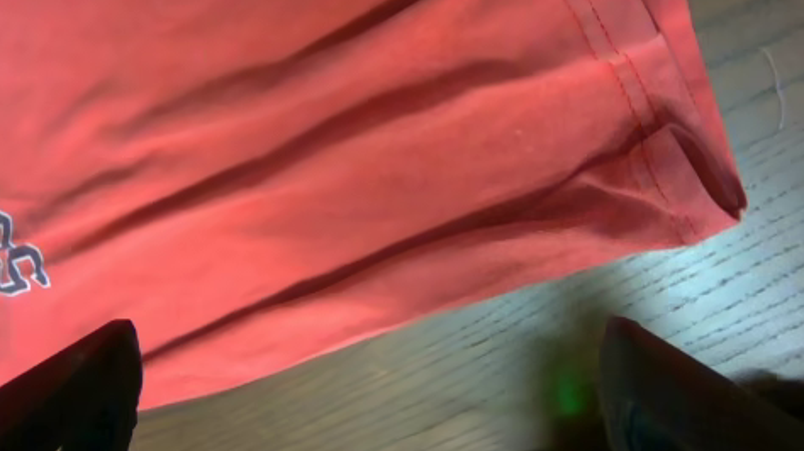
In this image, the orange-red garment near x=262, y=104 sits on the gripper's left.
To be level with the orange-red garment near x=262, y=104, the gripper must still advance 152 millimeters.
